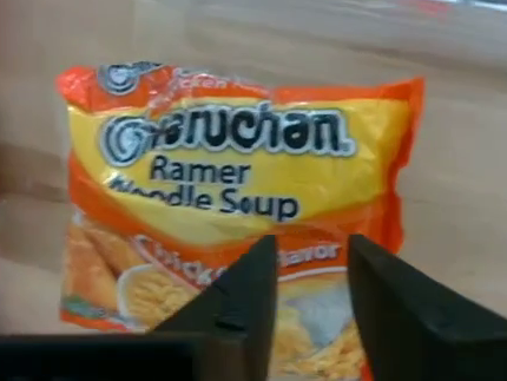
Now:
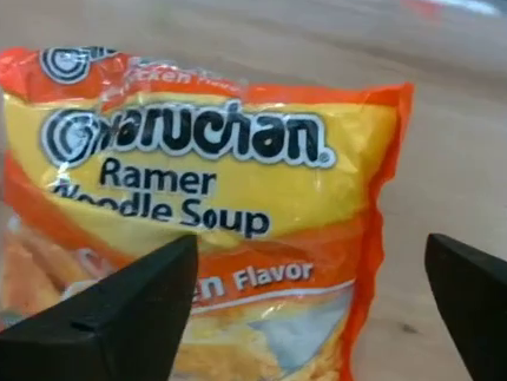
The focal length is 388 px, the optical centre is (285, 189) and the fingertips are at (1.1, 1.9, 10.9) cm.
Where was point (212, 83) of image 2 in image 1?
[245, 87]
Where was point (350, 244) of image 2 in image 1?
[372, 225]
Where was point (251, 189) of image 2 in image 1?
[282, 177]
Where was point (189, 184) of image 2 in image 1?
[227, 175]
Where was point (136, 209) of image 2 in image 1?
[181, 199]
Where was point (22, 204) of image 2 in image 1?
[85, 200]
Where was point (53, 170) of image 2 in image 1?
[110, 169]
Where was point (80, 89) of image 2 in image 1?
[131, 98]
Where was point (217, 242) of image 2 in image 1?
[252, 226]
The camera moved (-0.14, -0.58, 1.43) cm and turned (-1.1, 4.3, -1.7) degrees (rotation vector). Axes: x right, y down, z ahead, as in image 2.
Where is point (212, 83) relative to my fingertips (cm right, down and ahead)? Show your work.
Match in image 1: (245, 87)
Lens distortion: small
Corrected for the turn = (245, 87) rotated by (1.1, -4.3, 1.7) degrees = (218, 76)
Shift in y = 76 − 83 = -7 px, too small to triangulate
Depth by eye ≈ 11.5 cm
Right of the camera = (x − centre x) × depth / focal length = (212 − 285) × 11.5 / 388 = -2.2 cm
Down from the camera = (y − centre y) × depth / focal length = (83 − 189) × 11.5 / 388 = -3.1 cm
Offset = (right, down, depth) − fingertips = (-2.2, -3.1, 11.5) − (1.1, 1.9, 10.9) = (-3.3, -5.0, 0.6) cm
If I closed now, would that point be between the fingertips? no
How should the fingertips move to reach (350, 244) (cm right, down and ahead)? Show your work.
Match in image 1: (372, 225)
Lens distortion: small
Corrected for the turn = (372, 225) rotated by (1.1, -4.3, 1.7) degrees = (341, 219)
Shift in y = 219 − 244 = -25 px
Pixels from centre = 219 − 189 = 30 px
Depth = (focal length × move down − pixels from centre × move ahead) / shift = (388 × (-0.58) − 30 × 1.43) / (-25) = (-225.04 − 42.9) / (-25) = -267.94 / (-25) = 10.7 cm
Right of the camera = (x − centre x) × depth / focal length = (350 − 285) × 10.7 / 388 = 1.8 cm
Down from the camera = (y − centre y) × depth / focal length = (244 − 189) × 10.7 / 388 = 1.5 cm
Offset = (right, down, depth) − fingertips = (1.8, 1.5, 10.7) − (1.1, 1.9, 10.9) = (0.7, -0.4, -0.2) cm
If I closed now, would that point be between the fingertips? yes
